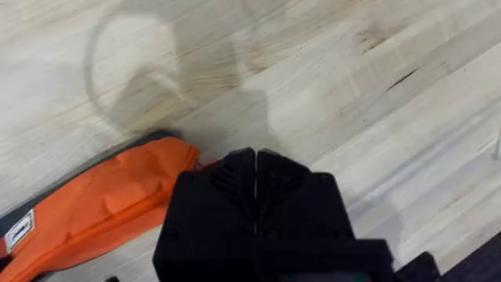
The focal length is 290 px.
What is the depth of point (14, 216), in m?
0.288
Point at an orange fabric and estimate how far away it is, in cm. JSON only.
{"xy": [108, 206], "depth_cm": 23.3}
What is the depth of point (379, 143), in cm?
39.3
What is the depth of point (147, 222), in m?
0.258
